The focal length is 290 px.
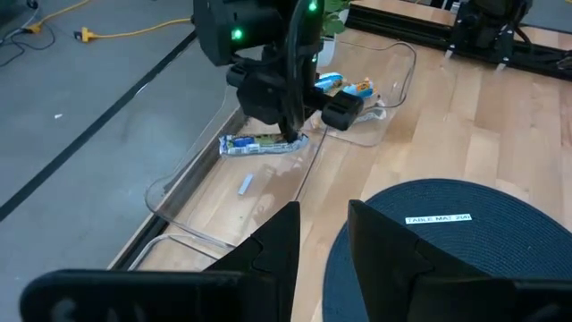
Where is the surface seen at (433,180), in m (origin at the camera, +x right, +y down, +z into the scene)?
(0.235, 0.026, 0.466)

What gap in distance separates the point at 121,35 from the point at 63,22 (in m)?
0.592

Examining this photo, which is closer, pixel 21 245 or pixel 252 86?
pixel 252 86

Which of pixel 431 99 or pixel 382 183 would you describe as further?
pixel 431 99

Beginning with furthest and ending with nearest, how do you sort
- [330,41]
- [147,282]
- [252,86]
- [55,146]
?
[55,146] > [330,41] > [252,86] > [147,282]

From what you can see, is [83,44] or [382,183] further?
[83,44]

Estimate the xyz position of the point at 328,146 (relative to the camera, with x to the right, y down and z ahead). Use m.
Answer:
(0.070, -0.032, 0.510)

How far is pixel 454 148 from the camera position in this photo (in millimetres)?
501

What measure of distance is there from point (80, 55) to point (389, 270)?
2736mm

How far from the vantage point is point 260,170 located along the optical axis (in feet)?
1.591

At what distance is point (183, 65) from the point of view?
6.690 feet

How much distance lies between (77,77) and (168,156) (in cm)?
106.9

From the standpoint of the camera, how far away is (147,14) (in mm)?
2442

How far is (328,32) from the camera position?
53.8 cm

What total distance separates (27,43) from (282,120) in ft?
9.611

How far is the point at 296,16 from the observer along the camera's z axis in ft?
0.887

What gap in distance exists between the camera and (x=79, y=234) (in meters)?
1.360

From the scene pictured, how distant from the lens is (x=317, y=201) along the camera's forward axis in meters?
0.450

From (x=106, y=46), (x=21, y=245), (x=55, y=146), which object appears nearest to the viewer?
(x=21, y=245)

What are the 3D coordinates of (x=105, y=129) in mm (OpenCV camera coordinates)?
(-1099, -210, 1727)

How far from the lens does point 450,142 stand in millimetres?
508

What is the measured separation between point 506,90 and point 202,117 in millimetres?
1527

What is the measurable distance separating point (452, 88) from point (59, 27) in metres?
3.012
